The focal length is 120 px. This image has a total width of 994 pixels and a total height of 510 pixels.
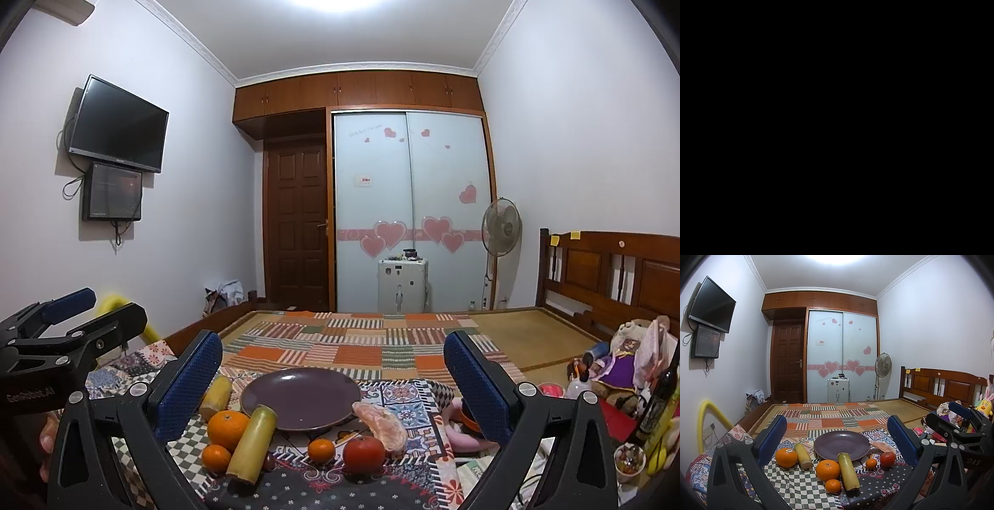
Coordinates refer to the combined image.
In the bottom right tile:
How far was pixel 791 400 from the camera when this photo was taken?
280.1 centimetres

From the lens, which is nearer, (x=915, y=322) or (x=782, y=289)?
(x=915, y=322)

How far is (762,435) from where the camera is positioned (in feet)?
0.251

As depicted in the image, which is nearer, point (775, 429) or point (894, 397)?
point (775, 429)

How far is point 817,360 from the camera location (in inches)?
90.07

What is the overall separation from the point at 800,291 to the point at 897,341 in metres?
2.212

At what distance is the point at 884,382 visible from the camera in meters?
2.241

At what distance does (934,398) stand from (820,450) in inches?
56.82

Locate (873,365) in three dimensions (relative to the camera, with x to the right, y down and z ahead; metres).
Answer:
(0.777, -0.332, 2.487)

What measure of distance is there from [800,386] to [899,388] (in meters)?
2.173

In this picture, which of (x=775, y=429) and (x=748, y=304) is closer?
(x=775, y=429)

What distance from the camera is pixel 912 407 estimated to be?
1339 mm

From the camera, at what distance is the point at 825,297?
2100 millimetres

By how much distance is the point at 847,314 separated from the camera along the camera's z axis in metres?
2.265

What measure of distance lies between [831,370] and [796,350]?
42.45 inches

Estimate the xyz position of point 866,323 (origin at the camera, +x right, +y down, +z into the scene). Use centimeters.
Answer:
(62.4, -125.9, 236.0)

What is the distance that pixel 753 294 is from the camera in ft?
4.374
